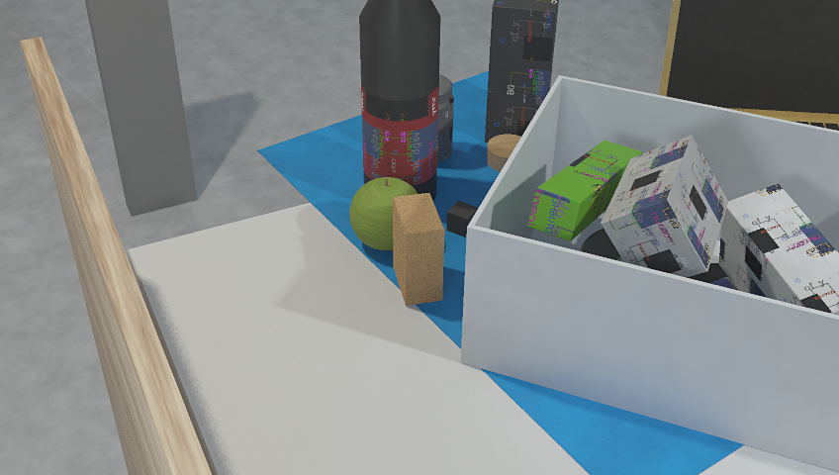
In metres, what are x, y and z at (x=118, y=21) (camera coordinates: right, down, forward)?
(-0.671, -0.481, 2.321)

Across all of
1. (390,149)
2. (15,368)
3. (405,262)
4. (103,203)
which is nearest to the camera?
(103,203)

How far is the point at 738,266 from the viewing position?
3.499 feet

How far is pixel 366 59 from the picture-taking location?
112.8cm

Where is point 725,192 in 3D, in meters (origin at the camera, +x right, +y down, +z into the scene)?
(0.339, -0.050, 1.156)

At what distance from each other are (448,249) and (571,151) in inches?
7.17

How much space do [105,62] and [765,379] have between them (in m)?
1.85

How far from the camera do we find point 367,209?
1134 millimetres

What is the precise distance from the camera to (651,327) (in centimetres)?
92.2

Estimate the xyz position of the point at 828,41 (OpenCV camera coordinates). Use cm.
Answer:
(52.4, -25.2, 133.6)

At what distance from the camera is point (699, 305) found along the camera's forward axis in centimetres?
88.8

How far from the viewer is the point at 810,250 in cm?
98.9

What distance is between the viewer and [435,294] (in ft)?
3.62

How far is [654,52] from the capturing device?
10.964 ft

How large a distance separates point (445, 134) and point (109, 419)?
45.23 inches

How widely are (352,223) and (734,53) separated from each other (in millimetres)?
569

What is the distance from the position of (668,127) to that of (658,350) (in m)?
0.30

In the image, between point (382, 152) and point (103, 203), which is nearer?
point (103, 203)

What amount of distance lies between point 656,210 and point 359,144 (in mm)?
544

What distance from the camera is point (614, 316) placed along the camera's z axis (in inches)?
36.63

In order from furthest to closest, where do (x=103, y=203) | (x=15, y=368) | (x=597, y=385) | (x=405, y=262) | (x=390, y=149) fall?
(x=15, y=368), (x=390, y=149), (x=405, y=262), (x=597, y=385), (x=103, y=203)

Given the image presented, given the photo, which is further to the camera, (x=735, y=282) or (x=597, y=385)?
(x=735, y=282)

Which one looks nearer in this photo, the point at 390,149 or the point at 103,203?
the point at 103,203
